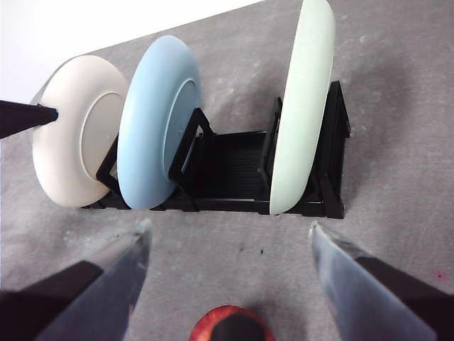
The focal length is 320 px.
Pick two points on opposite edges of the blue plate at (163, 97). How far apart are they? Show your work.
True size: about 18.1 cm
Edge pixels: (131, 207), (180, 40)
Size in the image = sqrt((180 - 131)^2 + (207 - 40)^2) = 174 px
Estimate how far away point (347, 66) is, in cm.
44.9
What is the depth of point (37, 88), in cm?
105.8
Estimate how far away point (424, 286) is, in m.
0.085
